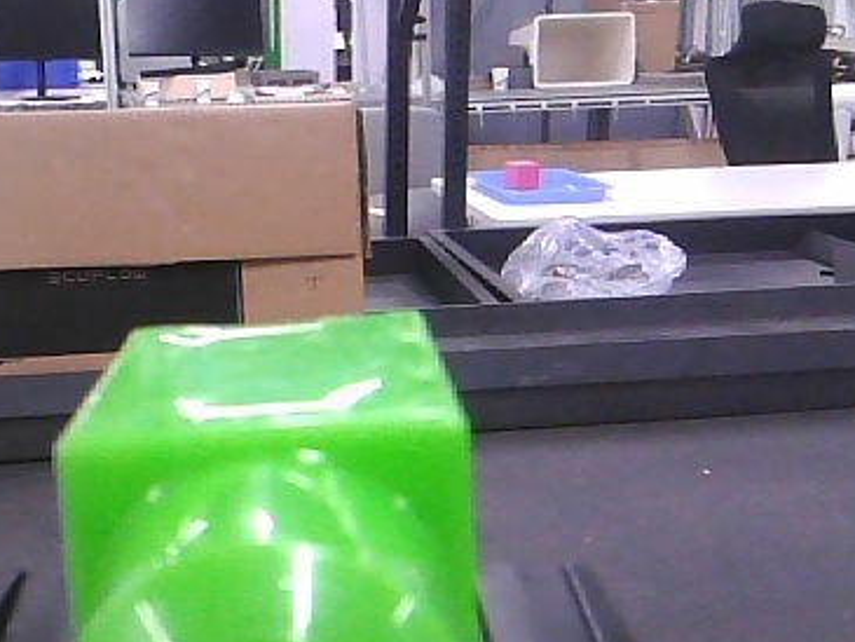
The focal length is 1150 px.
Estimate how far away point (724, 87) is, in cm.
295.5
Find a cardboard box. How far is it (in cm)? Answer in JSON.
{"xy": [78, 237], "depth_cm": 94.2}
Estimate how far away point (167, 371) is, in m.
0.11
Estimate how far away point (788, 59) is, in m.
3.01
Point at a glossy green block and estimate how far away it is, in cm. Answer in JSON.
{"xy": [265, 483], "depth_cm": 8.9}
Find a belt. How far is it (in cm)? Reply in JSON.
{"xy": [769, 554], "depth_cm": 78.1}
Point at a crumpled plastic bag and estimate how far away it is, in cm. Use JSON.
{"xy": [596, 256], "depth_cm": 174.0}
